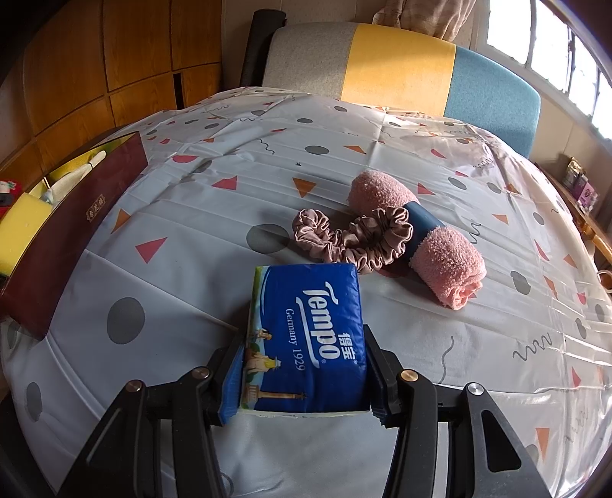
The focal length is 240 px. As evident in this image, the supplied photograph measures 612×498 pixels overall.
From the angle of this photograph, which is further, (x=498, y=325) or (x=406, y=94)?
(x=406, y=94)

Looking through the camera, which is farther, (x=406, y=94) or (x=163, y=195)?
(x=406, y=94)

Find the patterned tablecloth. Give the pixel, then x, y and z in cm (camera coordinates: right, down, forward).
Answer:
[230,160], at (-8.4, -12.1, 23.8)

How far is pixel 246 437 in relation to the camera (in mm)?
85

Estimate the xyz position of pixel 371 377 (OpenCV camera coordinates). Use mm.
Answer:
(26, 43, 83)

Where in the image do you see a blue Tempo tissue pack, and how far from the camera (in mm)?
(306, 338), 95 mm

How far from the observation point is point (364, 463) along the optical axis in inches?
3.14

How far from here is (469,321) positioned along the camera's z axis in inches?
5.28

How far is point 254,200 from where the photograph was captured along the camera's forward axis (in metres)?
0.195

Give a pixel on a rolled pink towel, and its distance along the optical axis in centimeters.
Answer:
(420,233), 14.0 centimeters

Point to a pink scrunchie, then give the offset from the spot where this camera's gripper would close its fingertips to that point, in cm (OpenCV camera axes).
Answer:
(351, 237), offset (3.0, -5.6, 2.2)

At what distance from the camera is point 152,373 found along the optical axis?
0.097 meters

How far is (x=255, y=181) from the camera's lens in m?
0.215

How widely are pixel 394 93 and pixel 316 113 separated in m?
0.454

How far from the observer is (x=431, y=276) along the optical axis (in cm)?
13.6

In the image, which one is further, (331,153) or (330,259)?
(331,153)

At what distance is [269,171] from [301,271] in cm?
15.8

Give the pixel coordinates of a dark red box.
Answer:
[69,222]

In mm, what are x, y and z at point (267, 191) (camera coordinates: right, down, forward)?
(-34, -69, 204)

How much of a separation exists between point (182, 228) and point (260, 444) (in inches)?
6.25

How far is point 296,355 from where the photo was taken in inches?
3.56

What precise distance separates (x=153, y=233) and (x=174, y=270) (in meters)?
0.051
